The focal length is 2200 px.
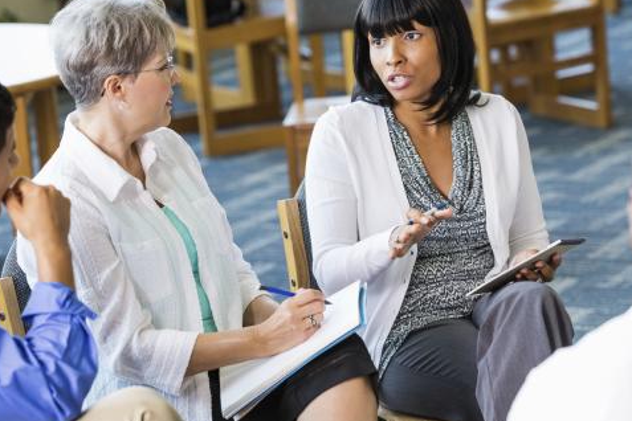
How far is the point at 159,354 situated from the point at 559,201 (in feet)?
13.8

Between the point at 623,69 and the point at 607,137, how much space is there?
5.48ft

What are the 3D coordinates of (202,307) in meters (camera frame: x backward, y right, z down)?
(-3.62, -0.19, 0.16)

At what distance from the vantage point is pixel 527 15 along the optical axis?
8435mm

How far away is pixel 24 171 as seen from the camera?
6129 millimetres

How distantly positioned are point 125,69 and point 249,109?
6247 mm

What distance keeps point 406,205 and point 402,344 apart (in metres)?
0.26

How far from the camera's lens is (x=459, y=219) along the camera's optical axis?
13.1 feet

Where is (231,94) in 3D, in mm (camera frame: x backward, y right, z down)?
(-10102, -390, -533)

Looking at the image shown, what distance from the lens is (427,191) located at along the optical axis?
4.02 m

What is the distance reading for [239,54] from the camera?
32.4ft

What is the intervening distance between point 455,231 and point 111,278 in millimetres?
849

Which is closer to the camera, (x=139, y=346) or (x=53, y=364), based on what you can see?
(x=53, y=364)

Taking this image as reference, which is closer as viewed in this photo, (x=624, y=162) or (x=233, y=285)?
(x=233, y=285)

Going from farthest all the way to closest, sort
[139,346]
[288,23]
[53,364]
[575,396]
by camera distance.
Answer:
1. [288,23]
2. [139,346]
3. [53,364]
4. [575,396]

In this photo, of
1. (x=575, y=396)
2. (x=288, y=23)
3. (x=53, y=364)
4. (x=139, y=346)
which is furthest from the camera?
(x=288, y=23)

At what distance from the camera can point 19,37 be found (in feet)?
21.7

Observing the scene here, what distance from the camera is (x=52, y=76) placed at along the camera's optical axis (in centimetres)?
580

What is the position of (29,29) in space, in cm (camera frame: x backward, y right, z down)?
(-675, -88, -56)

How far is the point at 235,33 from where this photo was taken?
882 centimetres

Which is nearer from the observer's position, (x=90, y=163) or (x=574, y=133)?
(x=90, y=163)

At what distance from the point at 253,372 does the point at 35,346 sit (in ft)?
2.44

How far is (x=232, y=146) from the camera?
9.07 meters
